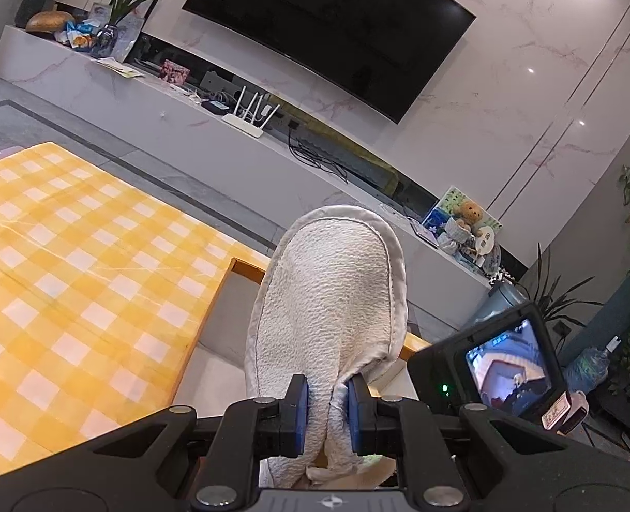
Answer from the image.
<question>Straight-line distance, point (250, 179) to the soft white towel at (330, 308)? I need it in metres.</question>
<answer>approx 1.64 m</answer>
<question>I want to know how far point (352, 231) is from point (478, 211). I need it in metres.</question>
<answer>Estimated: 1.95 m.</answer>
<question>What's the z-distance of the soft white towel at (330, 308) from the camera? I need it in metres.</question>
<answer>It's roughly 0.14 m from the lens.</answer>
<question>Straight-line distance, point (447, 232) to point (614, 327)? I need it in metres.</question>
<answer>roughly 1.66 m</answer>
